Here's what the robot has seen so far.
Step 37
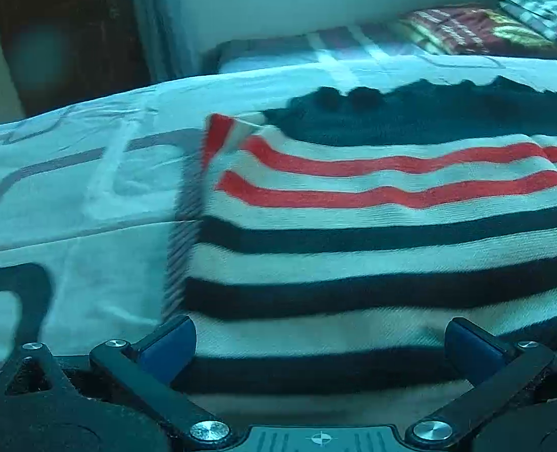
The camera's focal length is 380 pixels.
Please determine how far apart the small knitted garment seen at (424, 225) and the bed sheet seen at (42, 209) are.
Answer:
Approximately 31.9 centimeters.
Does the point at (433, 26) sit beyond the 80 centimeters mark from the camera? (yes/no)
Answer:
yes
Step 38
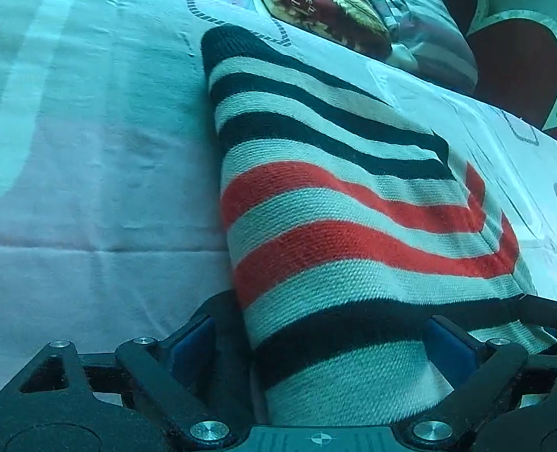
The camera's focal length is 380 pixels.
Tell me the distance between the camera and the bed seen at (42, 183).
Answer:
That's 16.6 centimeters.
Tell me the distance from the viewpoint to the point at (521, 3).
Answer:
142.0 centimeters or so.
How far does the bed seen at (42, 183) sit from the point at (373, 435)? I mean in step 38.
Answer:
My estimate is 18.3 centimeters.
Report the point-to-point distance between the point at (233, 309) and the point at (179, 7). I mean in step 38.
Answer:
It's about 28.4 centimeters.
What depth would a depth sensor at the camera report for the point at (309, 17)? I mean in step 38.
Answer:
Around 109.0 centimeters.
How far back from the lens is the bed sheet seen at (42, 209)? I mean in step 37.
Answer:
That's 30.6 centimeters.
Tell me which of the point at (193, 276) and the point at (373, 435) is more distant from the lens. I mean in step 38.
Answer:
The point at (193, 276) is the more distant one.
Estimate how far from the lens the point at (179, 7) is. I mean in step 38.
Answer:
I'd estimate 30.3 centimeters.
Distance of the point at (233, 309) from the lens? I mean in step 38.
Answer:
16.5 centimeters from the camera.
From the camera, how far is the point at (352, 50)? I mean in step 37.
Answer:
About 140.2 centimeters from the camera.
